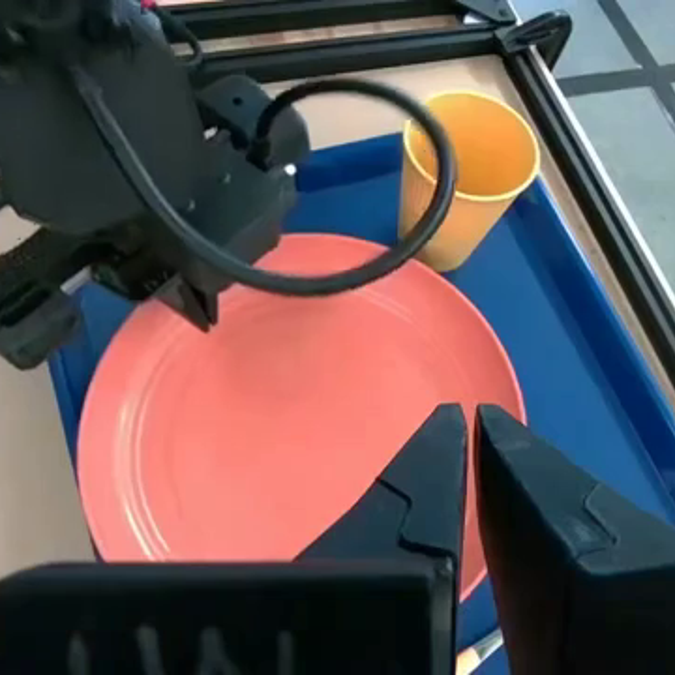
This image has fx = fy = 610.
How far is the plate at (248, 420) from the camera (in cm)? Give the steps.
Actual size ≈ 25.3 cm
Opposite edges: (78, 450), (515, 386)
Size in pixels = √((515 - 78)² + (450 - 386)²) = 442 px
Distance from the camera = focal length × actual size / size in pixels = 610 × 25.3 / 442 = 34.9 cm
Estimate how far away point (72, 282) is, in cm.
25.4
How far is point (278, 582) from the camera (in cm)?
3.4
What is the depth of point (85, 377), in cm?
38.0
